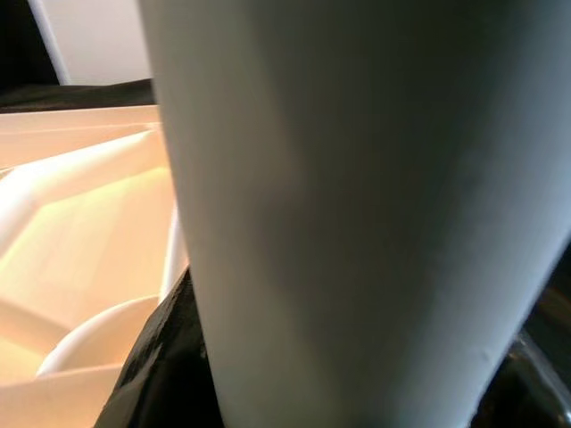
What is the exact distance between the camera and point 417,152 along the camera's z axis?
0.045 metres

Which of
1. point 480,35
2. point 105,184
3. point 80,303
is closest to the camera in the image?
point 480,35

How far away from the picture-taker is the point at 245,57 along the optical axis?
0.046 metres

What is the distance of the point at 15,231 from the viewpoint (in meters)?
0.204

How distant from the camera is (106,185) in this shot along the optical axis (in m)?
0.241

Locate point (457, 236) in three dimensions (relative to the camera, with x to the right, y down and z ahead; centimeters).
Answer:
(2.3, 0.4, 4.8)

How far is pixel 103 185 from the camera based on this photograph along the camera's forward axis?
0.240m

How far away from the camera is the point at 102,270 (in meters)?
0.176

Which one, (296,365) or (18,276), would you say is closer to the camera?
(296,365)

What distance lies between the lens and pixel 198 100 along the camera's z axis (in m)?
0.051

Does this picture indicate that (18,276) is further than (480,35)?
Yes

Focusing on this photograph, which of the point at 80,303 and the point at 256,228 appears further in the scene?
the point at 80,303

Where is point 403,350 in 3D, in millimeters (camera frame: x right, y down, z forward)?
(18, 21, 54)

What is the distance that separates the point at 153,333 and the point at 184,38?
0.151ft

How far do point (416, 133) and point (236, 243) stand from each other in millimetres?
29

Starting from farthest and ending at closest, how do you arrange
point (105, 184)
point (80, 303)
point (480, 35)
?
point (105, 184) → point (80, 303) → point (480, 35)

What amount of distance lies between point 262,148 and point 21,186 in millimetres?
249

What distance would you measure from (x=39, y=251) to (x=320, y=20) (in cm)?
20.6

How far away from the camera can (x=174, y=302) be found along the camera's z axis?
6.4 centimetres

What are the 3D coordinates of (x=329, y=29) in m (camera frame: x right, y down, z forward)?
(0.005, -0.021, 0.042)

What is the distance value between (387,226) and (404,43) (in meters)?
0.022

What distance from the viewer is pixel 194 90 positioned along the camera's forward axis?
0.051 meters
